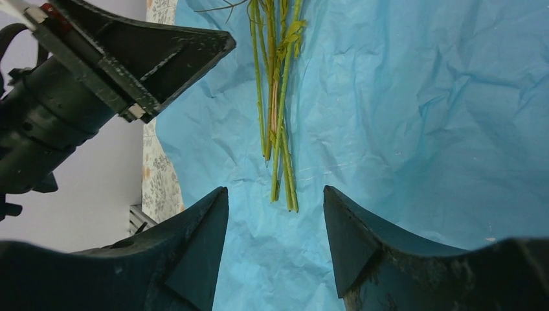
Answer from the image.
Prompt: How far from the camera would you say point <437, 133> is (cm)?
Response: From the look of it, point <437, 133> is 18.6 centimetres from the camera.

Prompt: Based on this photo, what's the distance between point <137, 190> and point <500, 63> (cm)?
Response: Straight-line distance, point <137, 190> to point <500, 63>: 85.1 centimetres.

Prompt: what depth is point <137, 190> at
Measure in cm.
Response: The depth of point <137, 190> is 80.8 centimetres.

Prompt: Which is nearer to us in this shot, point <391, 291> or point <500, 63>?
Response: Between point <391, 291> and point <500, 63>, the one more in the foreground is point <391, 291>.

